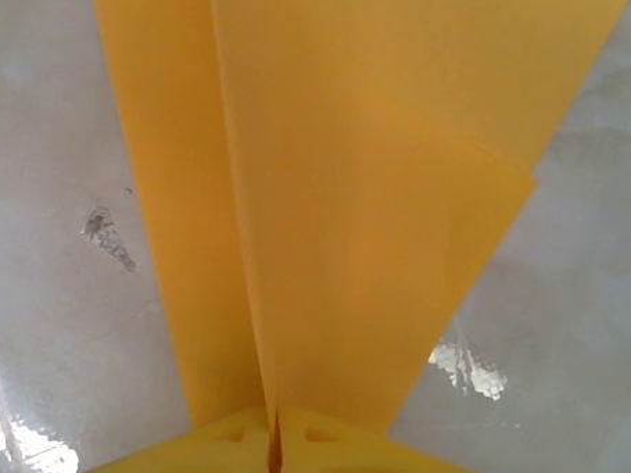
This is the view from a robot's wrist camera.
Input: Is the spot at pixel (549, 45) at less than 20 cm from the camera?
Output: Yes
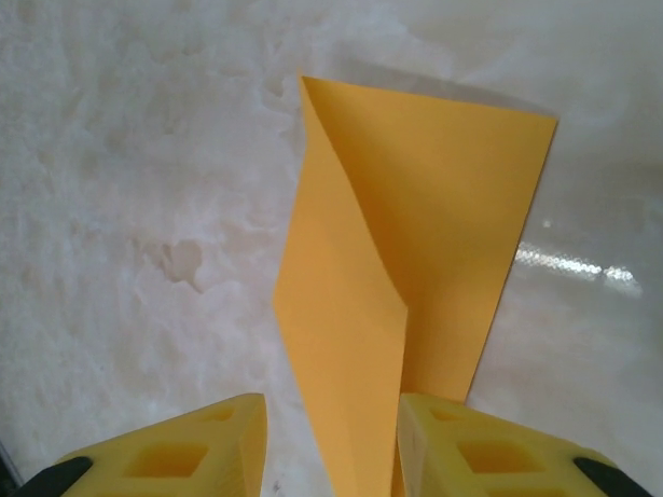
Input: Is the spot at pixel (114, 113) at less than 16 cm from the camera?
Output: No
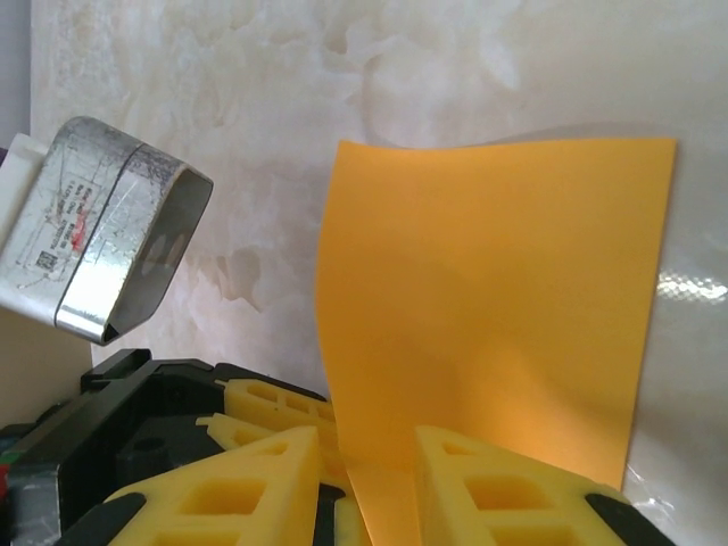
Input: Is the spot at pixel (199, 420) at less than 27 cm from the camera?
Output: Yes
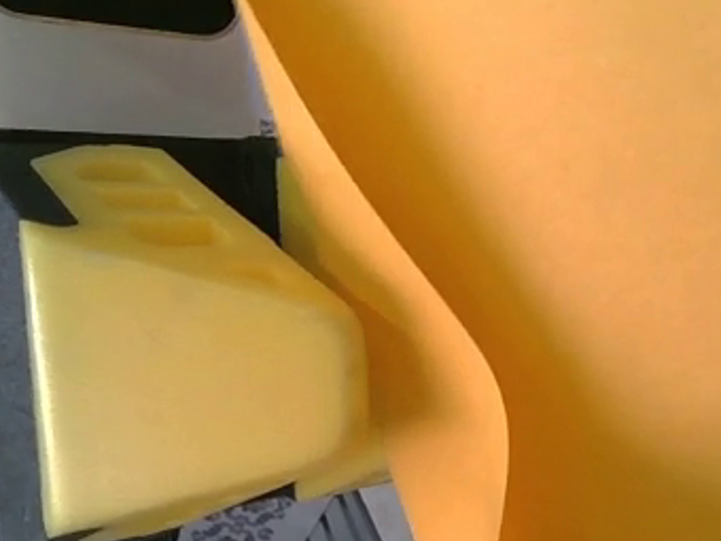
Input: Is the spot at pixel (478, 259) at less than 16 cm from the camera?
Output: Yes
